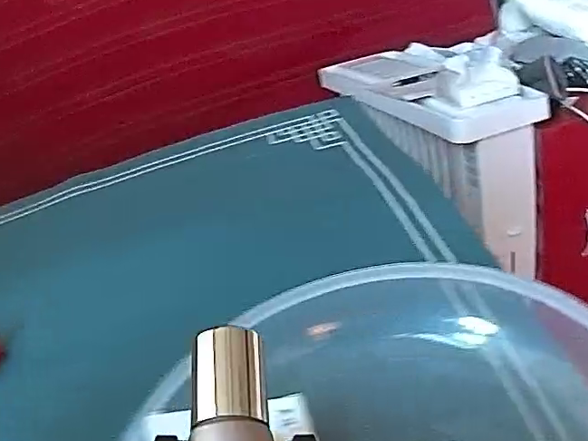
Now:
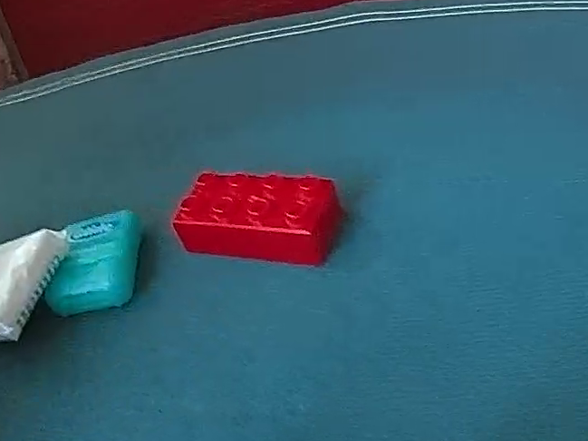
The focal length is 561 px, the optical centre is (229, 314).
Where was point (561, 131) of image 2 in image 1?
[153, 265]
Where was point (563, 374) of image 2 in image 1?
[85, 424]
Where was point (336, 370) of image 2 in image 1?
out of view
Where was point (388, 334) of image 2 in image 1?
[5, 417]
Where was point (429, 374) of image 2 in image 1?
[17, 435]
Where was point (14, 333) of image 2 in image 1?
out of view
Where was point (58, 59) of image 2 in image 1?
out of view
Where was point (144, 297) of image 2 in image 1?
out of view
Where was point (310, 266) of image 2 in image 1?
out of view
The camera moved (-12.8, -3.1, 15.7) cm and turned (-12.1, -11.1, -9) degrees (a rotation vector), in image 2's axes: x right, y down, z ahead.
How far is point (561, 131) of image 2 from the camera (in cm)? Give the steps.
Match in image 1: (153, 265)
Lens distortion: too large to triangulate
Depth by eye ≈ 23.0 cm
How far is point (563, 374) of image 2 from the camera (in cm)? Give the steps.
Match in image 1: (85, 424)
Lens distortion: too large to triangulate
Depth by eye ≈ 15.2 cm
